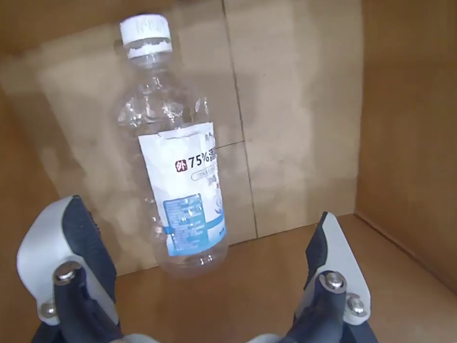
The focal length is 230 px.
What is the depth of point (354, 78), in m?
0.194
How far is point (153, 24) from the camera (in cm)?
13.3
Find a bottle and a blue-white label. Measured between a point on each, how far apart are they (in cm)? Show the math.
Bottle: pixel (167, 128), depth ≈ 14.2 cm
Blue-white label: pixel (181, 158), depth ≈ 14.8 cm
Difference in the image plane ≈ 1.9 cm
Depth difference = 14.8 − 14.2 = 0.6 cm
Straight-line distance = √(difference in the image plane² + depth difference²) = √(1.9² + 0.6²) = 2.0 cm
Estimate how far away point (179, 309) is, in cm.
20.1
